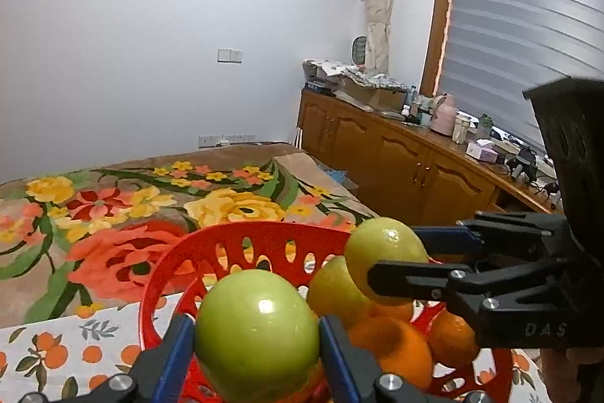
For my lab report, what is the width of the glossy green apple at pixel 256,329 in inches? No need to be exact. Say it as you would aloud. Two inches.
Camera-wise, the wooden sideboard at pixel 412,174 or the glossy green apple at pixel 256,329, which is closer? The glossy green apple.
